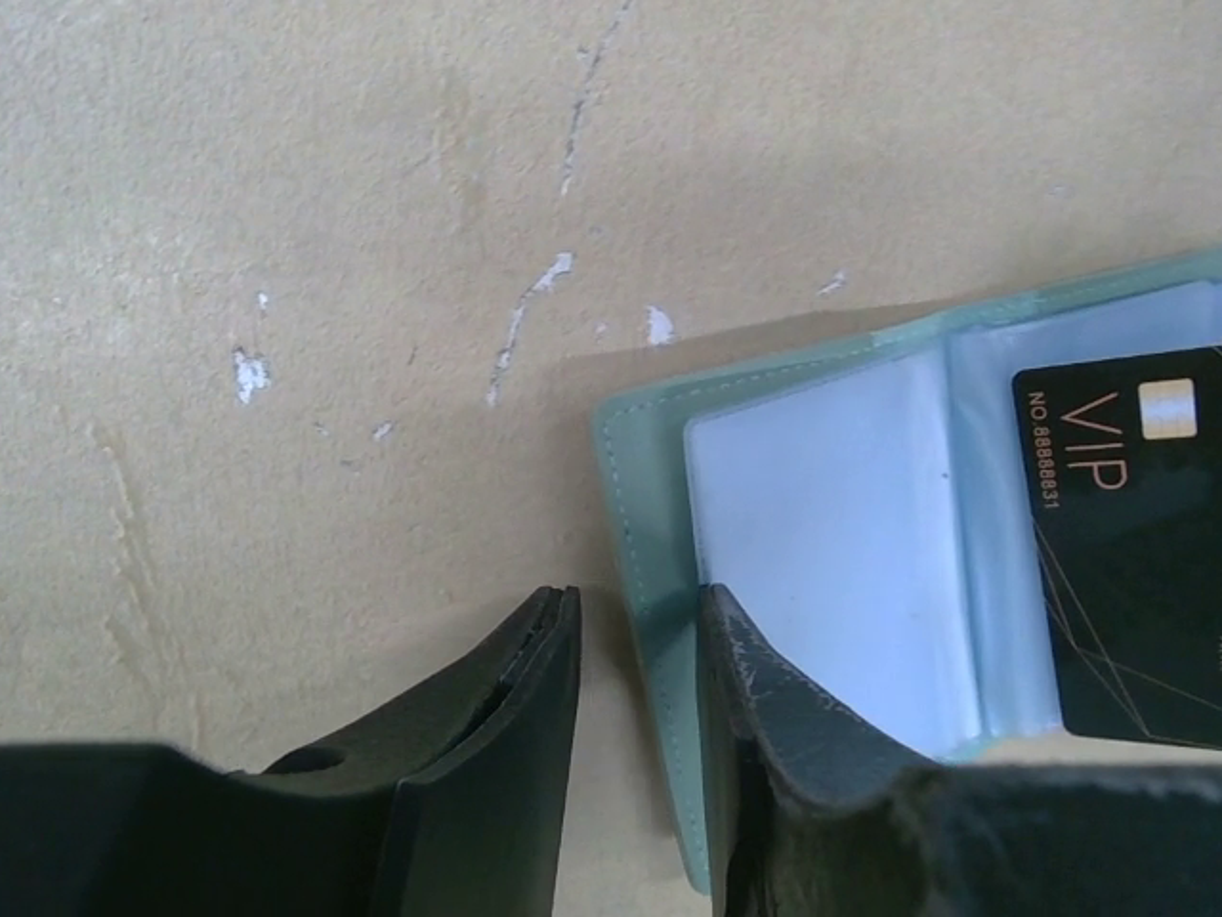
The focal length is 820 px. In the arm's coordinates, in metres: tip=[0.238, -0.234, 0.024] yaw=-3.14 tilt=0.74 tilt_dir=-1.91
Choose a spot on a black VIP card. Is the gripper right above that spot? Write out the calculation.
Black VIP card: pixel (1192, 554)
Spot straight below the gripper: (621, 587)
Gap right in the image ≈ 0.103 m
Gap up in the image ≈ 0.008 m
Image right, in the arm's axes = (cos(yaw), sin(yaw)) = (cos(-3.14), sin(-3.14)) = (-1.000, -0.002)
Image up, in the arm's axes = (-sin(yaw), cos(yaw)) = (0.002, -1.000)
Move = gap right × image right + gap up × image up = 0.103 × (-1.000, -0.002) + 0.008 × (0.002, -1.000) = (-0.103, -0.008) m
Goal = tip + move = (0.238, -0.234) + (-0.103, -0.008) = (0.135, -0.242) m
Distance to move = √((-0.103)² + (-0.008)²) = 0.103 m
Lined up (within 0.02 m)? 0.103 ≥ 0.02, so no
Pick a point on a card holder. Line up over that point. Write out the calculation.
Card holder: pixel (638, 459)
Spot straight below the gripper: (621, 587)
Gap right in the image ≈ 0.004 m
Gap up in the image ≈ 0.025 m
Image right, in the arm's axes = (cos(yaw), sin(yaw)) = (cos(-3.14), sin(-3.14)) = (-1.000, -0.002)
Image up, in the arm's axes = (-sin(yaw), cos(yaw)) = (0.002, -1.000)
Move = gap right × image right + gap up × image up = 0.004 × (-1.000, -0.002) + 0.025 × (0.002, -1.000) = (-0.004, -0.025) m
Goal = tip + move = (0.238, -0.234) + (-0.004, -0.025) = (0.234, -0.259) m
Distance to move = √((-0.004)² + (-0.025)²) = 0.025 m
Already lined up (within 0.02 m)? 0.025 ≥ 0.02, so no
